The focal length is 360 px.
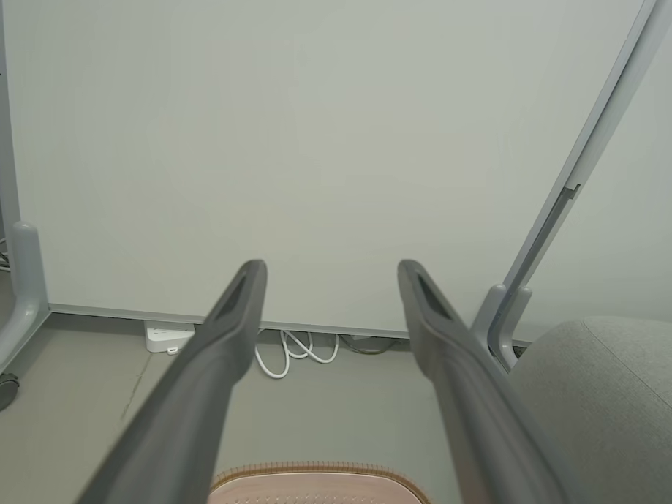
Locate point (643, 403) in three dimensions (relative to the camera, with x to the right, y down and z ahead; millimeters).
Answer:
(386, 191, 427)

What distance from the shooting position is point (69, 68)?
50.0 centimetres

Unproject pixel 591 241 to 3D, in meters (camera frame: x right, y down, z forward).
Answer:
(0.595, -0.025, 0.806)

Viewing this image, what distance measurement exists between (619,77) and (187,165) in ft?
2.628

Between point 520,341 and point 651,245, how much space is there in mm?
397

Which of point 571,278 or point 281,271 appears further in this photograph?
point 571,278

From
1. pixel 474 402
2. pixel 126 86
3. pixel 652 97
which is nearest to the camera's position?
pixel 474 402

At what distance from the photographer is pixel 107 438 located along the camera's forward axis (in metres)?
0.560

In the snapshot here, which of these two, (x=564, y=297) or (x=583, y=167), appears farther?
(x=564, y=297)

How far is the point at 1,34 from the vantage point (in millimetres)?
467

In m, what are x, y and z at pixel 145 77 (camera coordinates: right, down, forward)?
(-0.282, -0.259, 0.521)

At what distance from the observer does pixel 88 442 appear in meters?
0.548

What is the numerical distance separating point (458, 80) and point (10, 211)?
2.558ft

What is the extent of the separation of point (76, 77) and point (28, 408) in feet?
1.728

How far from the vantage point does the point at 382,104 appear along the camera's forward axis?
0.590m

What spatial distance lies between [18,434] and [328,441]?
0.489m

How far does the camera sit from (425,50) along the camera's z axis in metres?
0.558

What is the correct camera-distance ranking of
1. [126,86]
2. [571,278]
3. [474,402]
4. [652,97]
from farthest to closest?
[571,278] → [652,97] → [126,86] → [474,402]

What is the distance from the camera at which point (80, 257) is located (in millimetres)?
640

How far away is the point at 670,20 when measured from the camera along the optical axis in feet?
1.904

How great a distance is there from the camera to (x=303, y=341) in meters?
0.856

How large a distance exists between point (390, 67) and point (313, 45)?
12.6 cm

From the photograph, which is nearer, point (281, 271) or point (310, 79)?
point (310, 79)
